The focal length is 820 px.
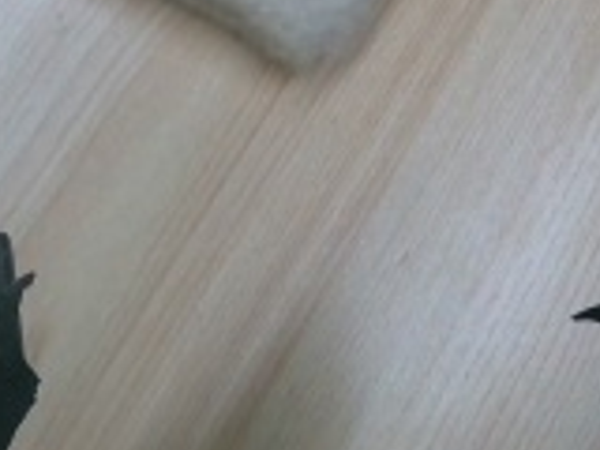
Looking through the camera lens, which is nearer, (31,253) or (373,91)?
(31,253)

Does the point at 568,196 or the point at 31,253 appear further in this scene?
the point at 568,196

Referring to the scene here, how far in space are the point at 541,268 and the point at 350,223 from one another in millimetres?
41

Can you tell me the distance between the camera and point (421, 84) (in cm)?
17.2

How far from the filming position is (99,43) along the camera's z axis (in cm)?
16.0

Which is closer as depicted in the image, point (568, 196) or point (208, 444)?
point (208, 444)

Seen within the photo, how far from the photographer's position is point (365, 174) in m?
0.17

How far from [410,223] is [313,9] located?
45mm

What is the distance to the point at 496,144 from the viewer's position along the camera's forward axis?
0.564 ft

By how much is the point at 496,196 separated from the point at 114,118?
7.8cm

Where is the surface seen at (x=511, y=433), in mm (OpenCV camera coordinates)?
(42, 41, 160)

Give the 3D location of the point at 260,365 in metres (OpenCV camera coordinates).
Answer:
(-0.008, 0.027, 0.153)

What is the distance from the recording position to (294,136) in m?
0.16

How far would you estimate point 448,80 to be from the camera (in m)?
0.17

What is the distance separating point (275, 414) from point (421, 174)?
0.185 ft

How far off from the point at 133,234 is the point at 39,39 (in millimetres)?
42

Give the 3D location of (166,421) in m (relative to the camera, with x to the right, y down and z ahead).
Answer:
(-0.025, 0.036, 0.147)

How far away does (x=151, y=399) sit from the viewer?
5.81 inches

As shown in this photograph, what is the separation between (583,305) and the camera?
0.17 meters

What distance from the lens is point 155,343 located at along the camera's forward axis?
150mm
